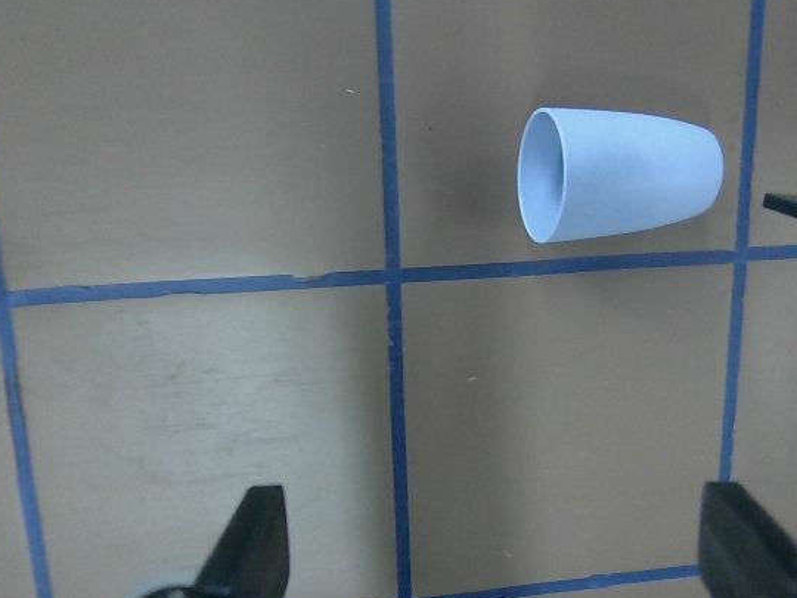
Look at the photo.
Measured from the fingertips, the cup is 0.27 meters away.
